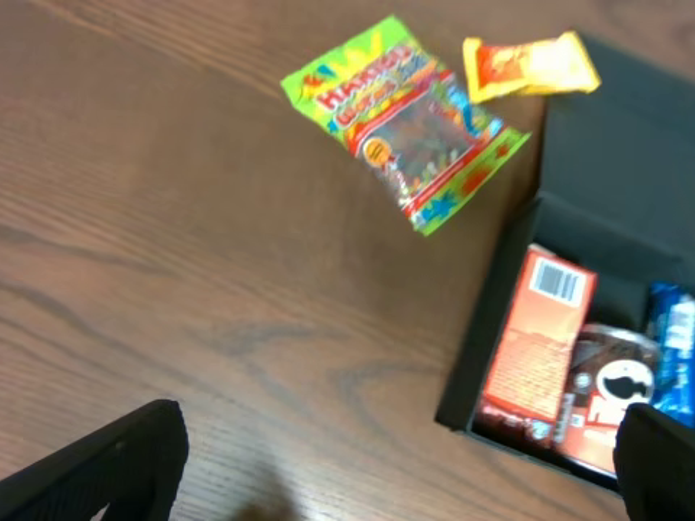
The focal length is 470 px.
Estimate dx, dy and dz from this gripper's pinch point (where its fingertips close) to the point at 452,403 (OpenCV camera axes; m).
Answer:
(0.071, 0.075, 0.257)

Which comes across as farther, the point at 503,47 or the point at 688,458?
the point at 503,47

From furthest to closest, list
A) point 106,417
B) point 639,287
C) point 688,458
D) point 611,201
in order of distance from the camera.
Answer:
point 639,287 > point 106,417 > point 611,201 > point 688,458

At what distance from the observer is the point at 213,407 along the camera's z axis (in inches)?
14.69

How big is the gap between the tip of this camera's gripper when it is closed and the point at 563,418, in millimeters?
286

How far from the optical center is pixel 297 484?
36.1cm

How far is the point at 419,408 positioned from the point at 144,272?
247 mm

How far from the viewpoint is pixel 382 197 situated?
1.367 feet

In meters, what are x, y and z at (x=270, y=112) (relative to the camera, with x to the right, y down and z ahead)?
(-0.068, -0.134, 0.433)

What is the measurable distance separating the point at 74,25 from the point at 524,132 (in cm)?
42.3

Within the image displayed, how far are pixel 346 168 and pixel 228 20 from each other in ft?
0.605

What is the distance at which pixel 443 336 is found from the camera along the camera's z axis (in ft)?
1.277

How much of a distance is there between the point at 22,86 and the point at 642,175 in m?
0.538

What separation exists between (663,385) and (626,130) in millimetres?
236

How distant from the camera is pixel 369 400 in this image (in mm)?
376

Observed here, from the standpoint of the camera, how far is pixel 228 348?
38.4 centimetres

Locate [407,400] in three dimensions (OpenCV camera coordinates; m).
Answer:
(0.049, 0.113, 0.377)

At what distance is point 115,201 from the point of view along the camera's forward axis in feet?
1.344

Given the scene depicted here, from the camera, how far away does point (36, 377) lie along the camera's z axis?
37.6 centimetres

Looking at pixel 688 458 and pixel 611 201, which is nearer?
pixel 688 458

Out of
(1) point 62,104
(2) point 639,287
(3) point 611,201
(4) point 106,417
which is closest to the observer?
(3) point 611,201

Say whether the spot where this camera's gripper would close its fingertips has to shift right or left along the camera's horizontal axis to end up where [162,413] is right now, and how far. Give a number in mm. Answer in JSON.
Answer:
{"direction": "left", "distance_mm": 44}

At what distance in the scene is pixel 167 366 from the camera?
0.380 meters

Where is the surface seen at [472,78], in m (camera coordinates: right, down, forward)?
(0.116, -0.168, 0.424)

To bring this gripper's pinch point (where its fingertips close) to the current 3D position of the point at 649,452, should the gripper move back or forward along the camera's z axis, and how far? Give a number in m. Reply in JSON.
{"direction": "back", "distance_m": 0.017}

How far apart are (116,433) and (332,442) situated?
12.22 inches
